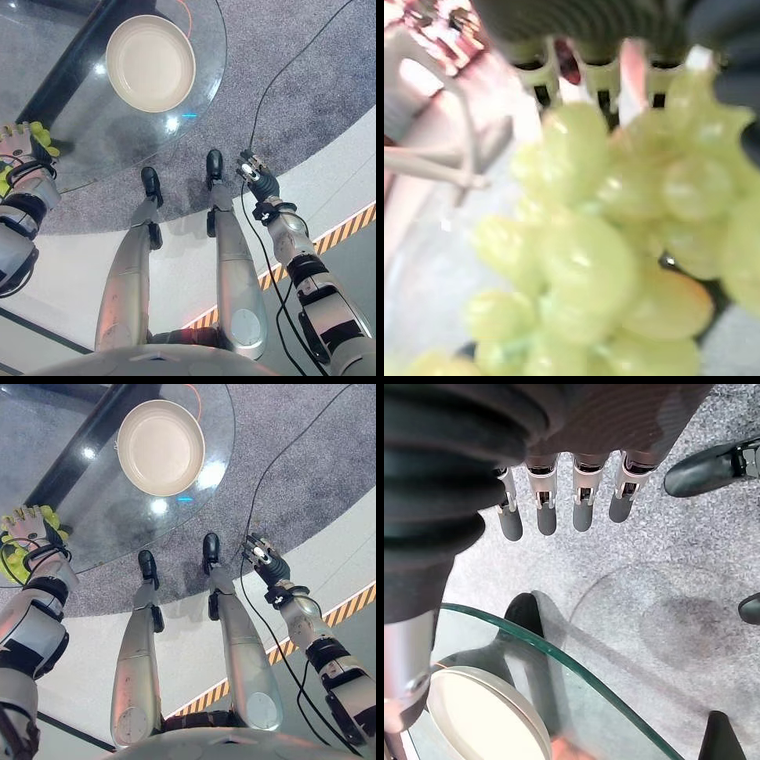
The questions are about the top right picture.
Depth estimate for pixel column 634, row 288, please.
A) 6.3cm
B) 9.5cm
B
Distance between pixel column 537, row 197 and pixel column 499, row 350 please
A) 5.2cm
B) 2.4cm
A
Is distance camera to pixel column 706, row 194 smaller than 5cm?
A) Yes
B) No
B
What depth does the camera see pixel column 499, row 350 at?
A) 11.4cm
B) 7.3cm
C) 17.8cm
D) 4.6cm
A
